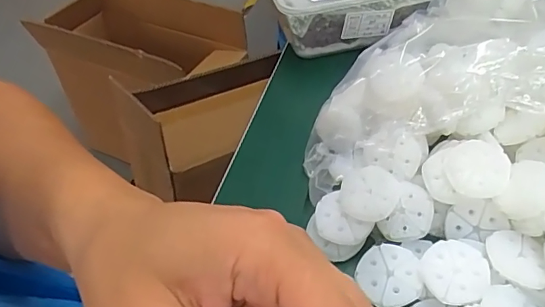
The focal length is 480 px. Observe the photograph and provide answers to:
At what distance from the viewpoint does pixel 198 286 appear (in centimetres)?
18.0

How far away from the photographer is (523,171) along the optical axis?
0.283 m

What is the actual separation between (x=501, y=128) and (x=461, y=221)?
71 mm

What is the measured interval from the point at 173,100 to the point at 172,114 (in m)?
0.093

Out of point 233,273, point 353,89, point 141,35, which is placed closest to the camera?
point 233,273

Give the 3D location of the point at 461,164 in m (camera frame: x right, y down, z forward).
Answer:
(0.117, 0.007, 0.287)

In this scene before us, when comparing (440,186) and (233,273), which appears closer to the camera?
(233,273)

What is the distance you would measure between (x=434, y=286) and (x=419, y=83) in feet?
0.441

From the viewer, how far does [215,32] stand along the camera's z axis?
124.2 cm

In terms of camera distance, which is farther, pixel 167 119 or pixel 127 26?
pixel 127 26

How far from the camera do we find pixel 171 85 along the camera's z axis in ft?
3.006

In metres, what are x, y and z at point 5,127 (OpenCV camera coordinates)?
(-0.175, -0.018, 0.328)

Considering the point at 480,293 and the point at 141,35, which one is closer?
the point at 480,293

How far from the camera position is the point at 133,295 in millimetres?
178

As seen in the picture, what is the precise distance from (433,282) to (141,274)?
163 millimetres

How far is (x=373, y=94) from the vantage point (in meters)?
0.343

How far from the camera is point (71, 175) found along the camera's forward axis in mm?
264

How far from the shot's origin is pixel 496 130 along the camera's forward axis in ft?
1.023

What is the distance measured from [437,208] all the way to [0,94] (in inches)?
12.53

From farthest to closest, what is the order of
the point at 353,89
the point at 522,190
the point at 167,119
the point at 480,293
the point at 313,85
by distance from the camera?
the point at 167,119 → the point at 313,85 → the point at 353,89 → the point at 522,190 → the point at 480,293

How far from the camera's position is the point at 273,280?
172mm

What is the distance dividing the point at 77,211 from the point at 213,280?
90 mm

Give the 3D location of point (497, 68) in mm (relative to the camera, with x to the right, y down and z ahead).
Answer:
(145, -55, 293)
